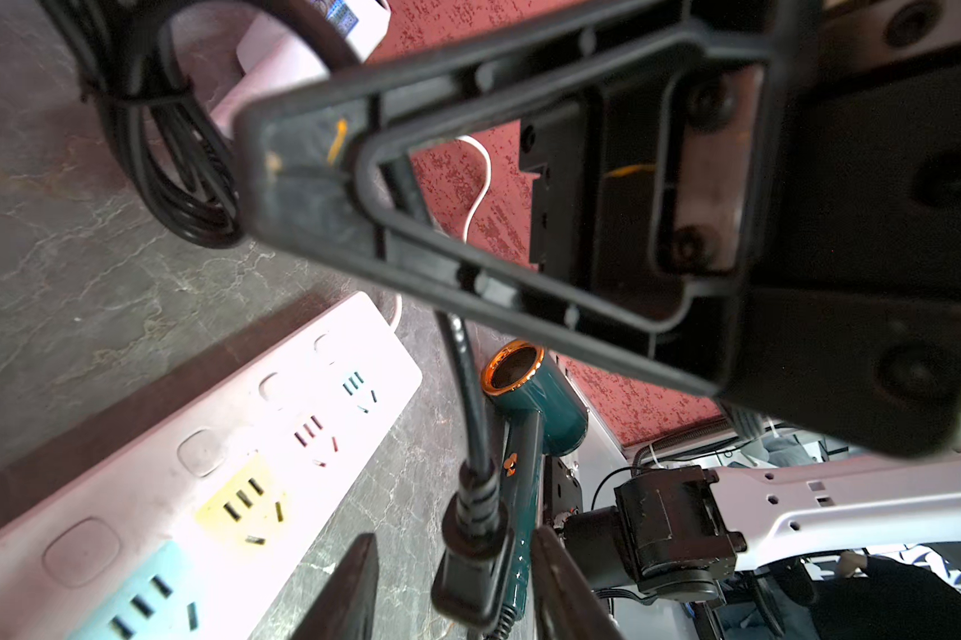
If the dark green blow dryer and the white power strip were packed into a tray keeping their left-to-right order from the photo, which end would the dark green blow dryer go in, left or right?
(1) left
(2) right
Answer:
2
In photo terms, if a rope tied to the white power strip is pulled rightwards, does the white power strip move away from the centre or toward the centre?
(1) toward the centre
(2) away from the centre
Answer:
1
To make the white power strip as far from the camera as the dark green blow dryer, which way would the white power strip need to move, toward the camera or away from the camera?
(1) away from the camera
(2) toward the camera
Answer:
1
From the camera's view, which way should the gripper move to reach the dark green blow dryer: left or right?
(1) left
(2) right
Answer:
2
